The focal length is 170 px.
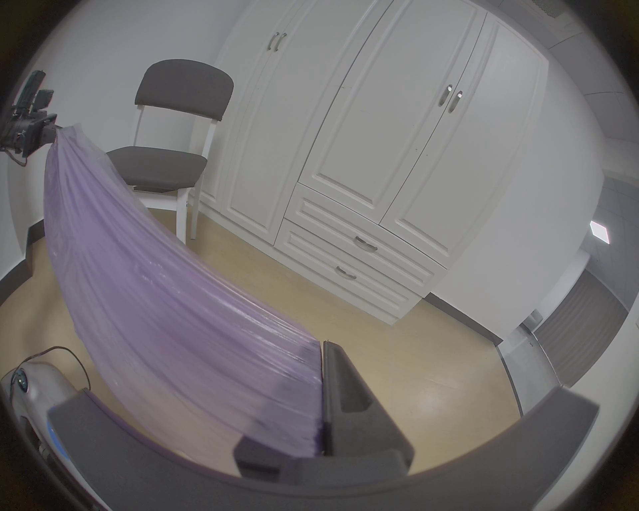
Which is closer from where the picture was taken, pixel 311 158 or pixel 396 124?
pixel 396 124

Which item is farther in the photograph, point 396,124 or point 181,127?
point 181,127

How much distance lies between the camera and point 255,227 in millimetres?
890

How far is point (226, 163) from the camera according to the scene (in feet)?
2.548

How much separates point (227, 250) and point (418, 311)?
53.22 inches

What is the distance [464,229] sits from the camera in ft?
1.937

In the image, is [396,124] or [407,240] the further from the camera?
[407,240]

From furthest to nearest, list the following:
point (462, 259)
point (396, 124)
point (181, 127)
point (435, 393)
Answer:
point (462, 259)
point (181, 127)
point (435, 393)
point (396, 124)

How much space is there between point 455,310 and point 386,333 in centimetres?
99.5

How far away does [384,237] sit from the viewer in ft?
2.319

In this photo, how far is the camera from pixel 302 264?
35.83 inches

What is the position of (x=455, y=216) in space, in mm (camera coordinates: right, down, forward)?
(554, -161, 585)

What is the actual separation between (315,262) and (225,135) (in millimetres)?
822

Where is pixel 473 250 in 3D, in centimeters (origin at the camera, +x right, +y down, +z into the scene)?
(118.9, -4.5, 106.4)

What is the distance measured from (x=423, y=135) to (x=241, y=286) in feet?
3.122

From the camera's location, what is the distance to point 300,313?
73.4cm

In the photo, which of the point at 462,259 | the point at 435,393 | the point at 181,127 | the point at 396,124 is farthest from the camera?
the point at 462,259

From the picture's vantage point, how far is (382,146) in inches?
22.46

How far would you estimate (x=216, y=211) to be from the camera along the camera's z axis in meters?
0.936

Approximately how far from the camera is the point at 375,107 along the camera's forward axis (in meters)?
0.509

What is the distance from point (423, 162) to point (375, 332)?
802mm

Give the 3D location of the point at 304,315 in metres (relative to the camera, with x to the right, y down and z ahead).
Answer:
(-0.070, 0.260, 0.733)

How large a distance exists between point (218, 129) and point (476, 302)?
2.298 meters
